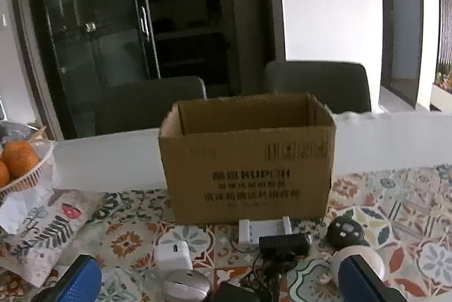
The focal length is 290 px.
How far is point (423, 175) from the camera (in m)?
0.474
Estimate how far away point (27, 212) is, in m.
0.385
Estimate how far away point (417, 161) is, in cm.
51.8
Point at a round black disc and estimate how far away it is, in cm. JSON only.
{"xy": [346, 232], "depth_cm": 35.7}
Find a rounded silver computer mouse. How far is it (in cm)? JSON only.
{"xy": [186, 287], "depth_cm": 31.4}
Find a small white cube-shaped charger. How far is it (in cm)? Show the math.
Position in the image: (175, 255)
Edges: (172, 241), (173, 270)
Size in the image = sqrt((173 - 172)^2 + (270 - 241)^2) = 29 px
Actual size: about 3.6 cm
Depth = focal length * actual size / size in the image = 290 * 3.6 / 29 = 36.0 cm
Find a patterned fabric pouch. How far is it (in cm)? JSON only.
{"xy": [45, 236], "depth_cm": 37.2}
